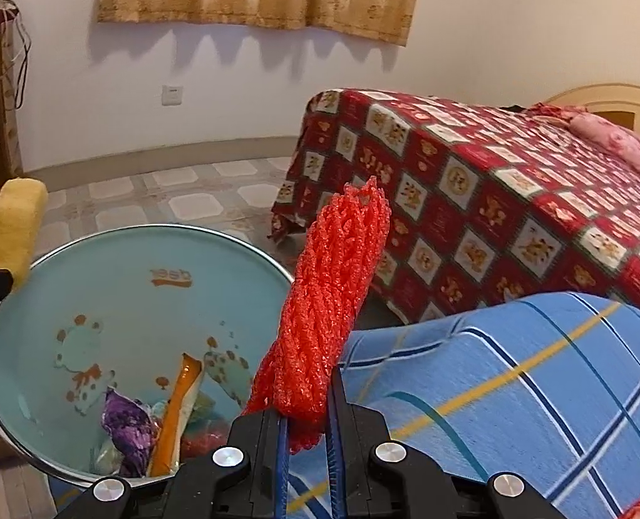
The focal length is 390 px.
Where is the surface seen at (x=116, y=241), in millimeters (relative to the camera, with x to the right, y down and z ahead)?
(-163, -17, 282)

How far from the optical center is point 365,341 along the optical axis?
40.8cm

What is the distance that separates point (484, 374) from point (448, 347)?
35 mm

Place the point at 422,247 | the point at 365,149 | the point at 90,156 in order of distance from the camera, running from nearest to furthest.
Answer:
the point at 422,247, the point at 365,149, the point at 90,156

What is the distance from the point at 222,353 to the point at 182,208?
1175 millimetres

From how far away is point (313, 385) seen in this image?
101mm

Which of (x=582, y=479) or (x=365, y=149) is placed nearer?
(x=582, y=479)

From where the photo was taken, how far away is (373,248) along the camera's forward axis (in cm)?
15.1

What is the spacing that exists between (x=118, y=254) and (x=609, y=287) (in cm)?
65.3

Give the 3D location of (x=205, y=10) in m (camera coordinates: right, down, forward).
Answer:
(-0.422, -0.971, 1.218)

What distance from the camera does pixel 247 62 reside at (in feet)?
5.166

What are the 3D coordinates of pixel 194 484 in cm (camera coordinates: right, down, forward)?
(-2.4, 4.4, 6.4)

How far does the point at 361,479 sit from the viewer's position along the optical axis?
7.1 centimetres

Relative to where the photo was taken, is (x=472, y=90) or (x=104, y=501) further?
(x=472, y=90)

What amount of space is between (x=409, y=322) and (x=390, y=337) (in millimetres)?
543

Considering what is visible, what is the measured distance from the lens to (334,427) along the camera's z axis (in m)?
0.088

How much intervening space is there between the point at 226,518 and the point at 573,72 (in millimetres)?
2857

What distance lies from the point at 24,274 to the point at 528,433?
29.7cm

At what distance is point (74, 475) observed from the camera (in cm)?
12.8

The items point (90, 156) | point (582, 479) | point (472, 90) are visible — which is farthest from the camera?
point (472, 90)

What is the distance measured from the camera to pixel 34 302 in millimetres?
230

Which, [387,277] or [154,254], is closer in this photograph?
[154,254]

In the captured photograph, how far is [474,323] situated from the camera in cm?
26.5
